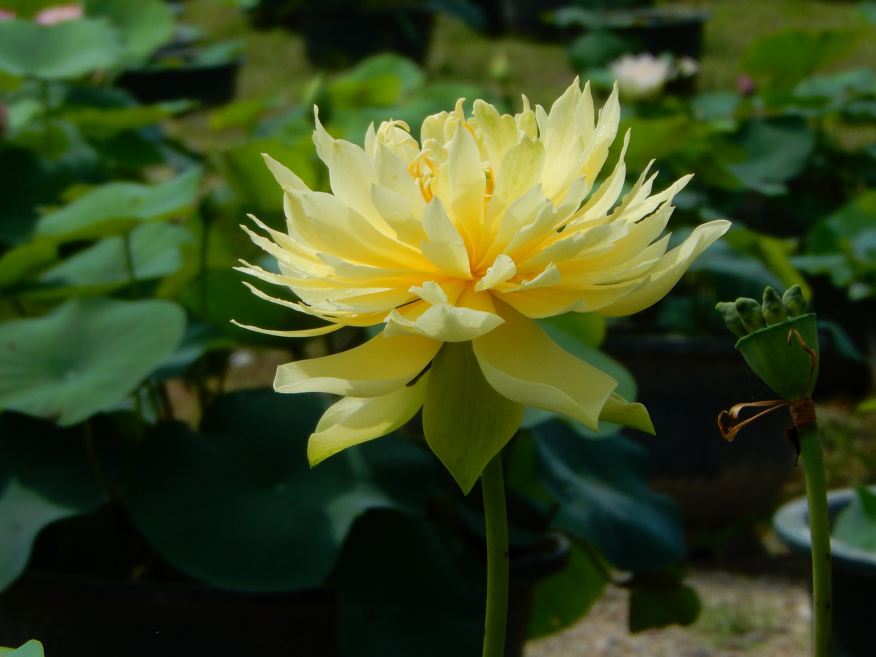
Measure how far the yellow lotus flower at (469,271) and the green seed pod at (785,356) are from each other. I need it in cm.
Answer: Around 12.8 centimetres.
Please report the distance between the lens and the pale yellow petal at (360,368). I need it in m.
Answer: Close to 0.608 metres.
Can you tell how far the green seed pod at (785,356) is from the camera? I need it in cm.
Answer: That's 55.9 centimetres.
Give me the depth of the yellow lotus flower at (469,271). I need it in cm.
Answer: 60.9 centimetres.
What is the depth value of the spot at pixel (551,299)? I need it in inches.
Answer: Looks like 24.1 inches.
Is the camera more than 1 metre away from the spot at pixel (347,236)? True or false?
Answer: false
